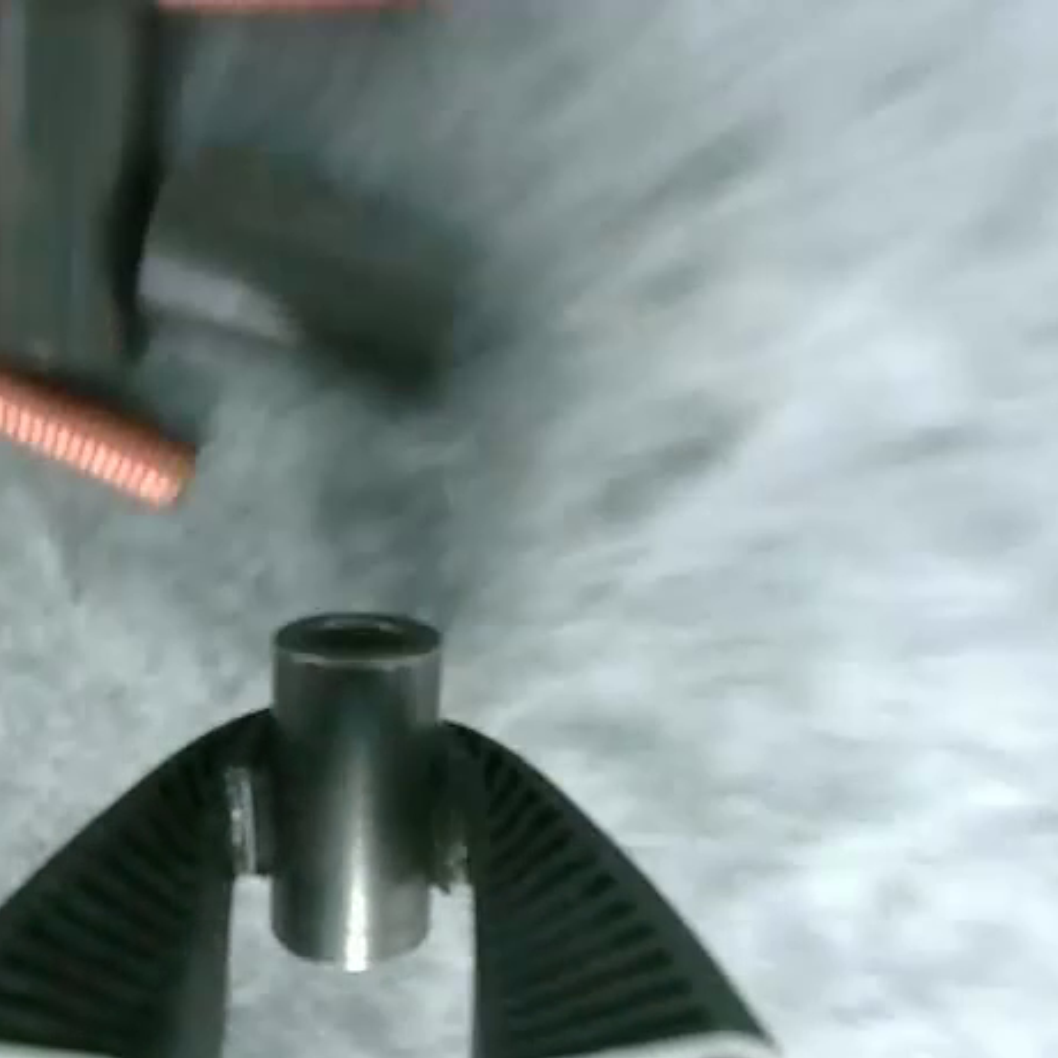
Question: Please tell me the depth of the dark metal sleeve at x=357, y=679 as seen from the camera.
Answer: about 0.107 m

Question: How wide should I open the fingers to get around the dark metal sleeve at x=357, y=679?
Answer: about 0.017 m

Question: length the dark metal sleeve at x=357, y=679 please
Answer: about 0.038 m

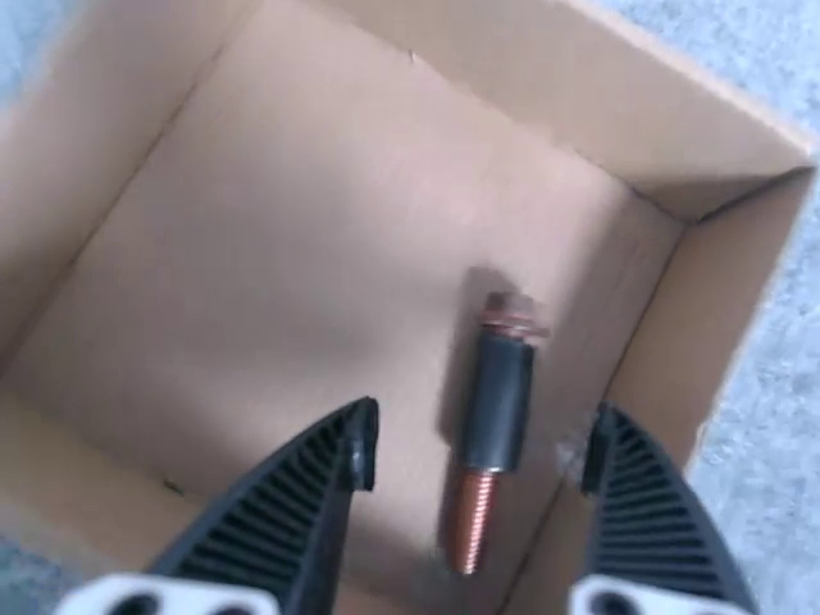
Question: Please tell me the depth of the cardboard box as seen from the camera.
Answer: about 0.167 m

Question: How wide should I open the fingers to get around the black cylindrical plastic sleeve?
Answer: about 0.016 m

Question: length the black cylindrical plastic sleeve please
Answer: about 0.037 m

